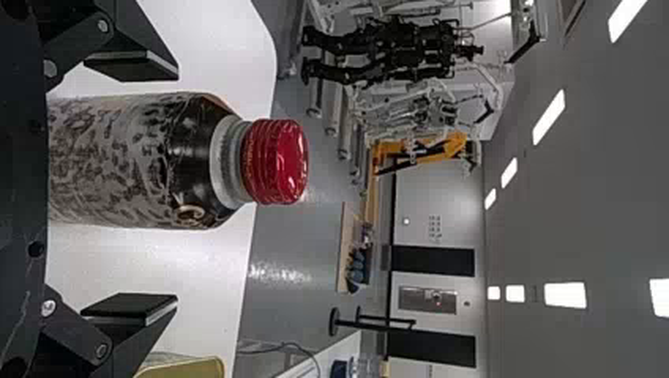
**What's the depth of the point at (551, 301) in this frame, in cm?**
Looks like 474.4 cm.

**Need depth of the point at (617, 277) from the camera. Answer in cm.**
I'd say 314.2 cm.

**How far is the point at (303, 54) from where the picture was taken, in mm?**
Roughly 2814 mm from the viewpoint.

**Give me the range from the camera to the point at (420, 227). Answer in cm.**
Estimated at 706.9 cm.

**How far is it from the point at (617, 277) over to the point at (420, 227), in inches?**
The distance is about 158.3 in.

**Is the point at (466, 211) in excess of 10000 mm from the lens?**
No.

